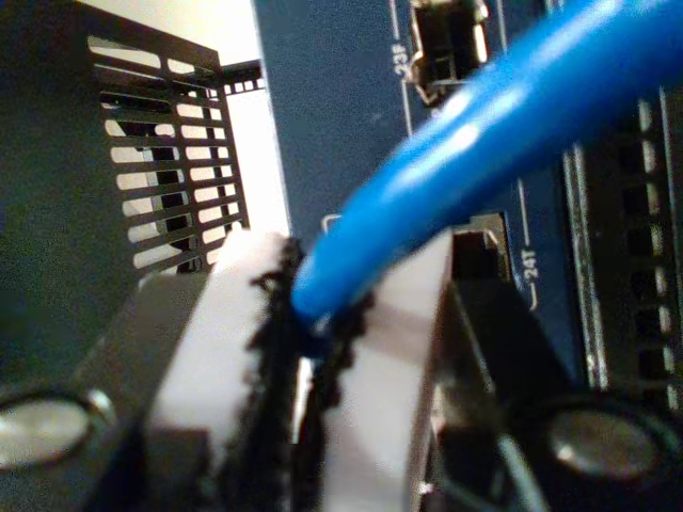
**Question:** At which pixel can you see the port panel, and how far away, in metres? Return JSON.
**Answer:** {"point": [331, 128], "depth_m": 0.11}

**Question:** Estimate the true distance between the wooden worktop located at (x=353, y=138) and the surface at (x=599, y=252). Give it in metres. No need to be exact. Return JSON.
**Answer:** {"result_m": null}

